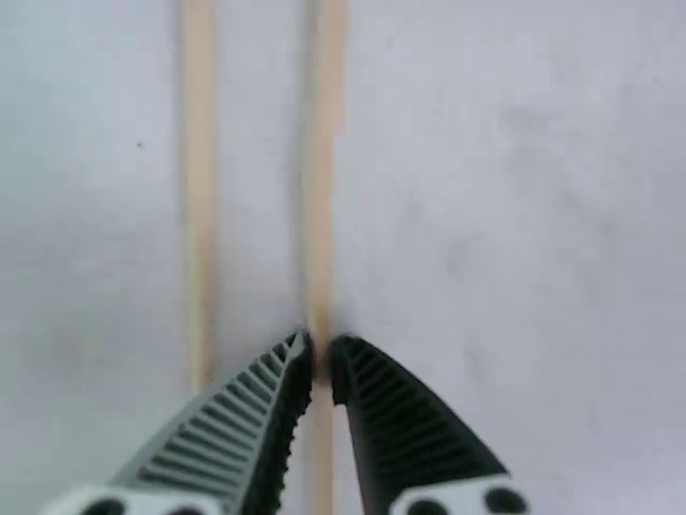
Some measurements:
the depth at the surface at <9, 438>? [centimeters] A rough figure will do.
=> 14
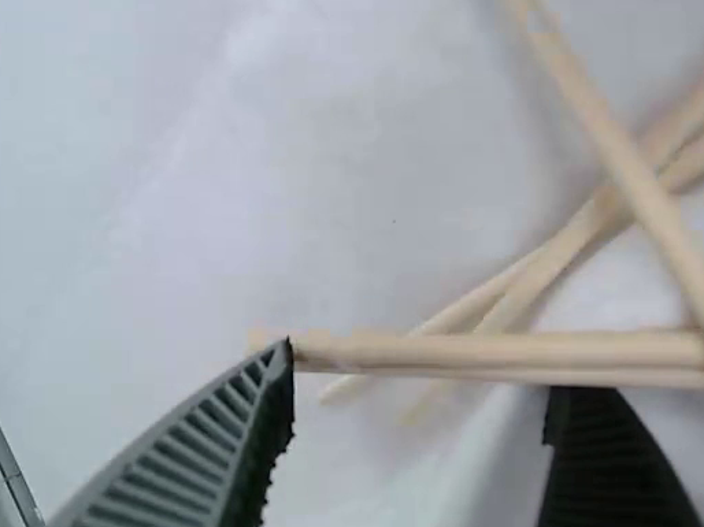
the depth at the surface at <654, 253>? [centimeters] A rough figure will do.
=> 14
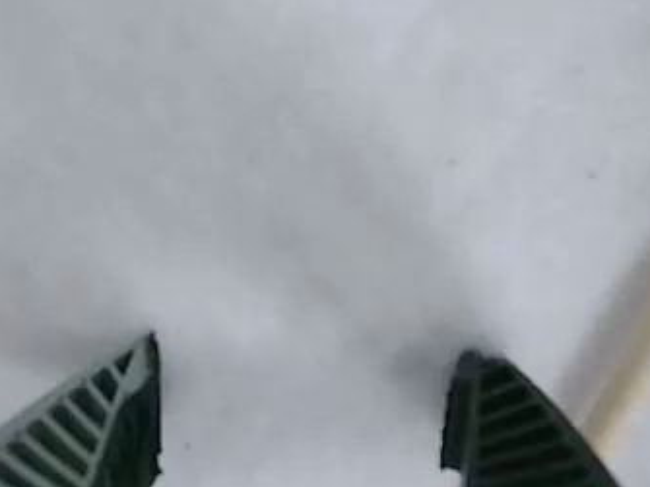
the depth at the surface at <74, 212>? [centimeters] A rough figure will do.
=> 13
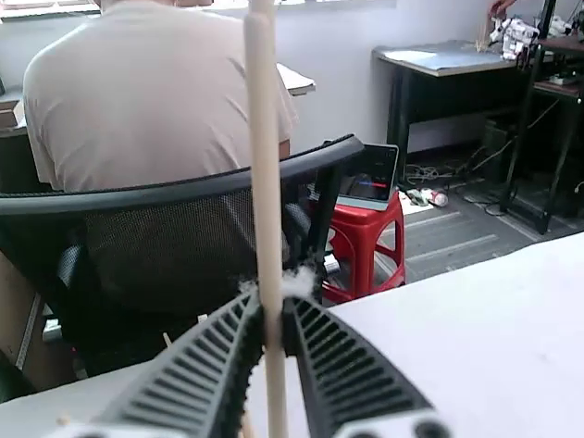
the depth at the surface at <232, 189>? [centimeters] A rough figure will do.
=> 49
